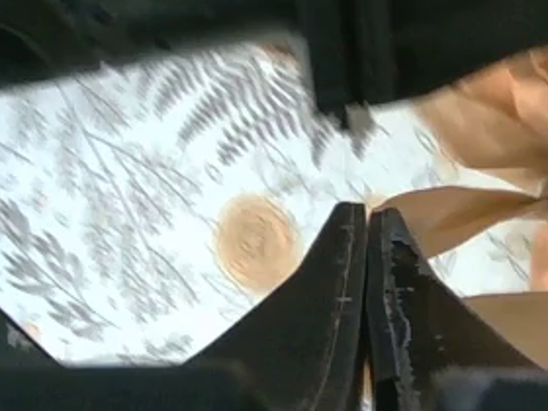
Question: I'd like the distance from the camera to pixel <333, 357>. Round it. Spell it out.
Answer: eight centimetres

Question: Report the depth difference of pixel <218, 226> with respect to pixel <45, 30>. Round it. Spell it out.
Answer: sixteen centimetres

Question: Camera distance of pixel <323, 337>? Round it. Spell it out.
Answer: nine centimetres

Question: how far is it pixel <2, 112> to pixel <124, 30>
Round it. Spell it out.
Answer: twenty-two centimetres

